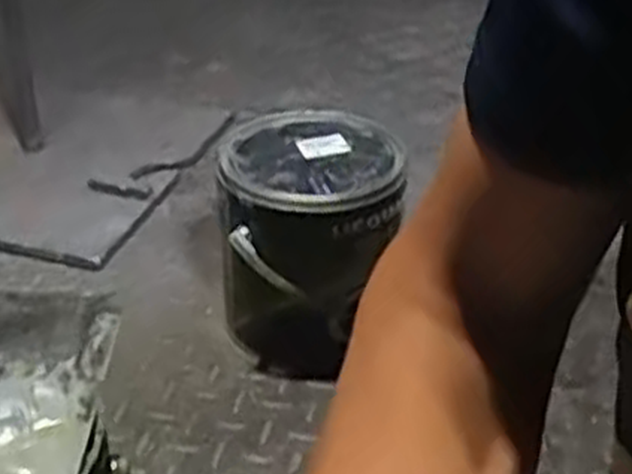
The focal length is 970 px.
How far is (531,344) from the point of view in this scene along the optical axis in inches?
14.01

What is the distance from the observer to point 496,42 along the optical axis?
315 mm

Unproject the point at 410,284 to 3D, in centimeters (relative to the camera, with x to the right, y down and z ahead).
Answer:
(3.4, 1.7, 34.9)

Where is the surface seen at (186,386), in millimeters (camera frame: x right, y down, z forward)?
(-109, 125, 811)

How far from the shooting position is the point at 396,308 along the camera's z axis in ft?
1.143

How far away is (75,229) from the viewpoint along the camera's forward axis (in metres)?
0.949

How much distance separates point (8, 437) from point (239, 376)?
31.7 centimetres

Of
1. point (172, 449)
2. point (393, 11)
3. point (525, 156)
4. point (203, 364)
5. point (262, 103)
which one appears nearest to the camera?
point (525, 156)

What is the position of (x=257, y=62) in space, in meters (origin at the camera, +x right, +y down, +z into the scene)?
(-0.077, -0.231, 1.283)

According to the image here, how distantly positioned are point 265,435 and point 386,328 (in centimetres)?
43.6

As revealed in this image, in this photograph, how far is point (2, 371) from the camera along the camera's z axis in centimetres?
57.8

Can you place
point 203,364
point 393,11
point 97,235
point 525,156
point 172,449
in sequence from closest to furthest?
1. point 525,156
2. point 172,449
3. point 203,364
4. point 97,235
5. point 393,11

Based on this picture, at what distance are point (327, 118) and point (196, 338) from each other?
0.225 m

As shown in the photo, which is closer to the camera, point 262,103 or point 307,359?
point 307,359

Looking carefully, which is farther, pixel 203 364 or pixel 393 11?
pixel 393 11

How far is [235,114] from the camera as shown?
1.200 metres

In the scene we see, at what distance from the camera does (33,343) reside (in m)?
0.602

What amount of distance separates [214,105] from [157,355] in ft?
1.469

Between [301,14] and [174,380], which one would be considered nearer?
[174,380]

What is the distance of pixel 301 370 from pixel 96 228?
0.285 metres

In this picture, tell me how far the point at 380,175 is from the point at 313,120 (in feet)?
0.335

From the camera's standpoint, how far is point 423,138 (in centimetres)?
124.2

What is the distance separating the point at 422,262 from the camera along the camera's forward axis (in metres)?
0.346
